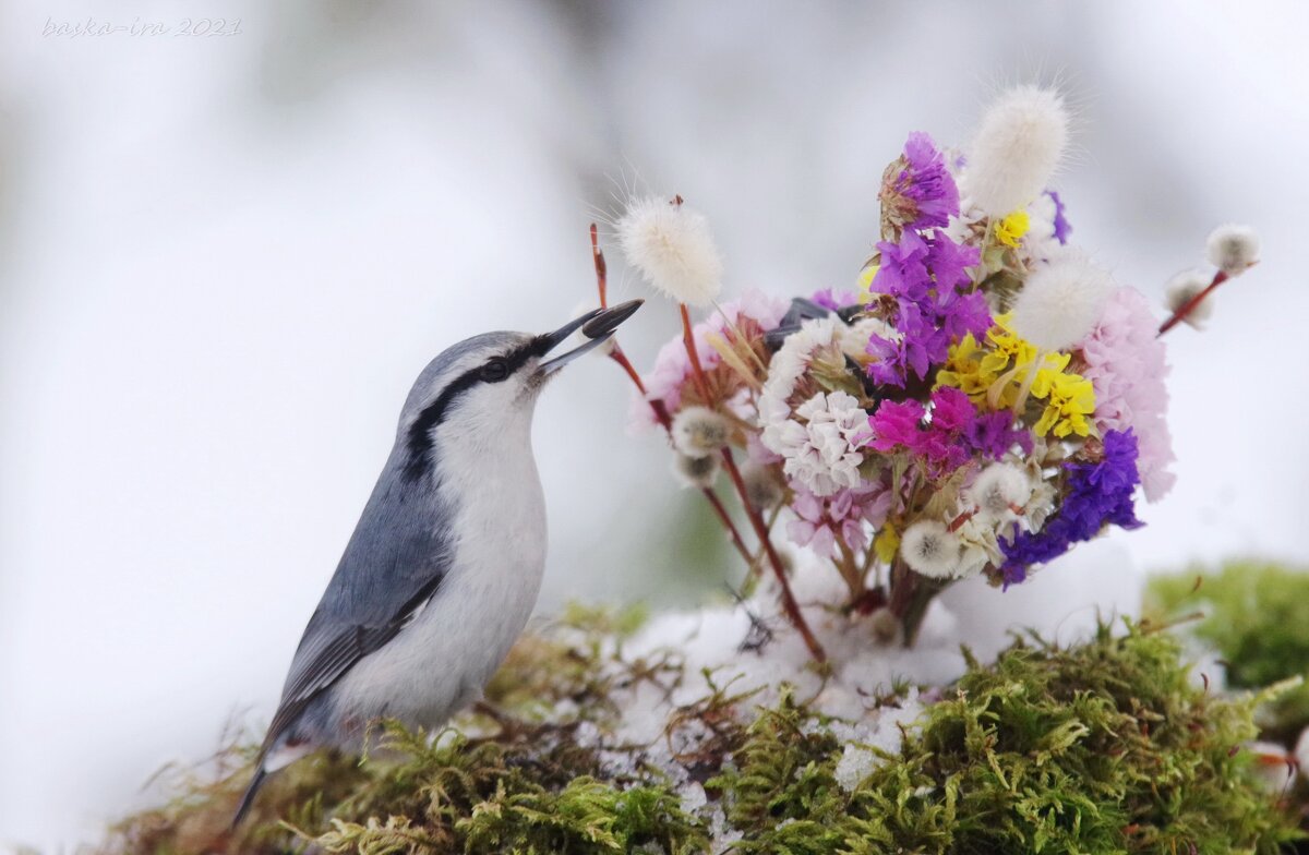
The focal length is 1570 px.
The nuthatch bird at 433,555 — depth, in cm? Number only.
33.8

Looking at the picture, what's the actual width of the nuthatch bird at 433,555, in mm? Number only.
42

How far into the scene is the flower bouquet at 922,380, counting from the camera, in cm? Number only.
32.4

